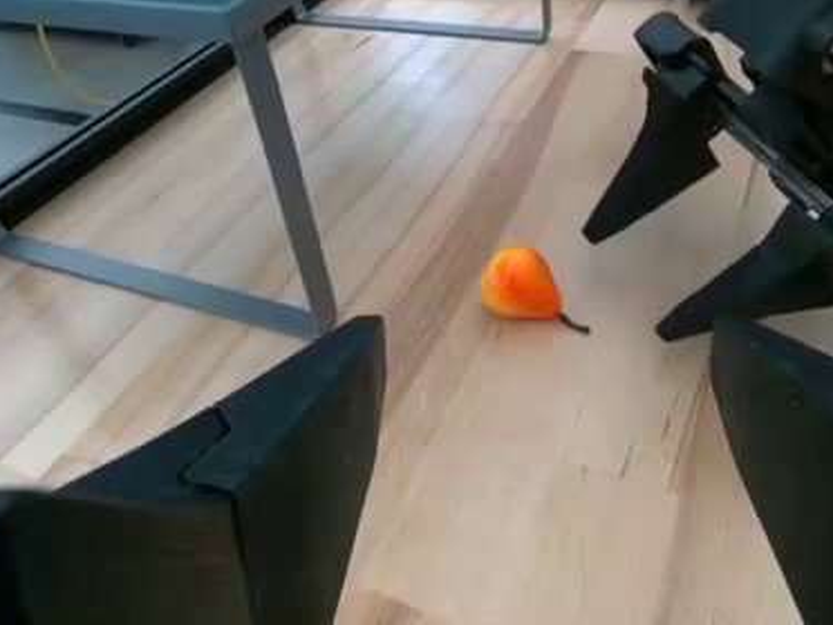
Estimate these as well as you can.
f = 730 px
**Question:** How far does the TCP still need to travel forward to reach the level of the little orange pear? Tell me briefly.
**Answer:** Estimated 18.5 centimeters.

